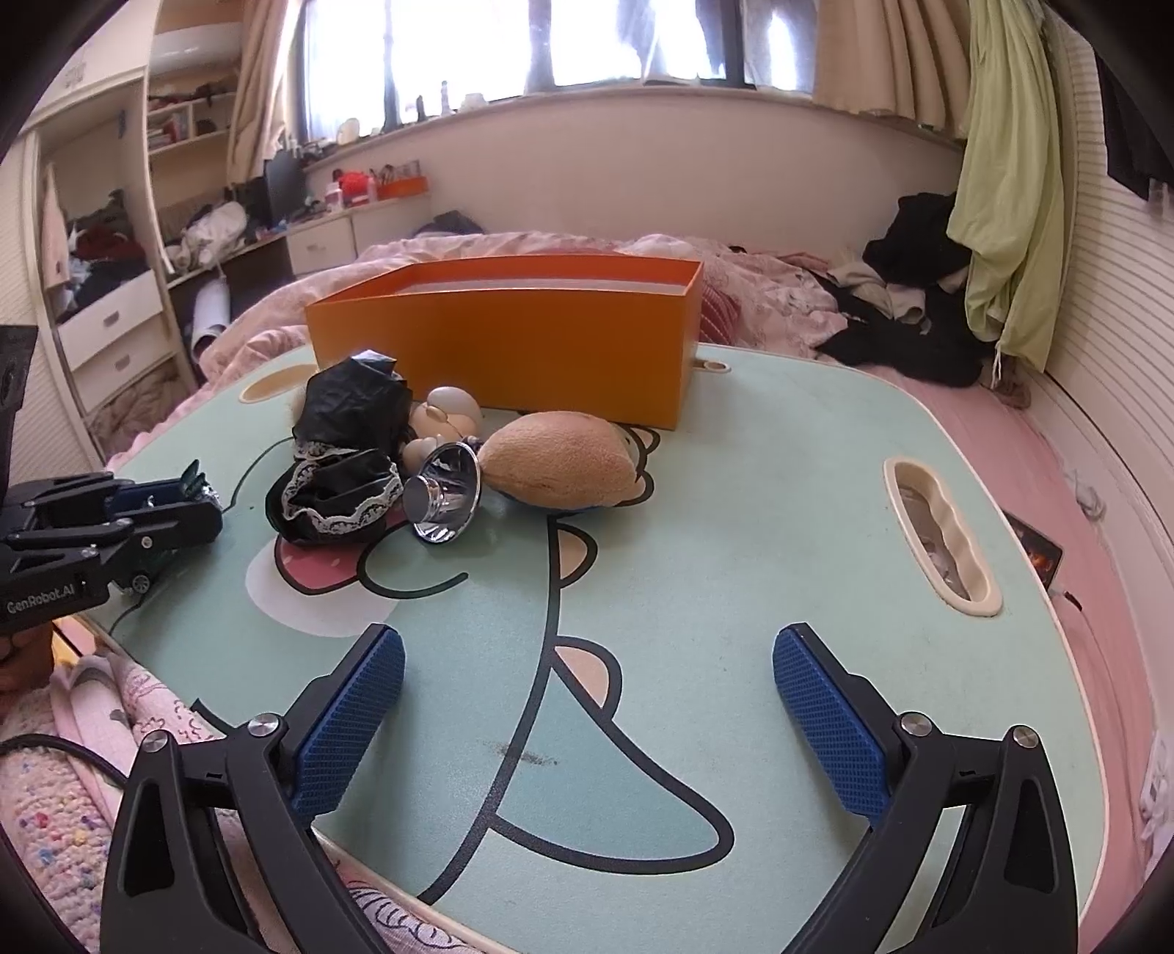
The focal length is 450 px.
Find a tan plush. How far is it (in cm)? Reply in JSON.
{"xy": [560, 461], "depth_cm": 15.5}
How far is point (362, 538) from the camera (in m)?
0.17
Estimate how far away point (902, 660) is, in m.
0.11
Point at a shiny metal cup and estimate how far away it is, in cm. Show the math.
Position in the image: (444, 495)
Edge pixels: (414, 530), (477, 456)
Size in the image = √((477 - 414)² + (530 - 456)²) = 97 px
Physical size ≈ 3.5 cm
Depth = focal length · physical size / size in the image = 450 · 3.5 / 97 = 16.2 cm
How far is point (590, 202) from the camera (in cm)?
107.7
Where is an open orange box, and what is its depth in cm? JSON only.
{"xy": [513, 344], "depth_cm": 22.2}
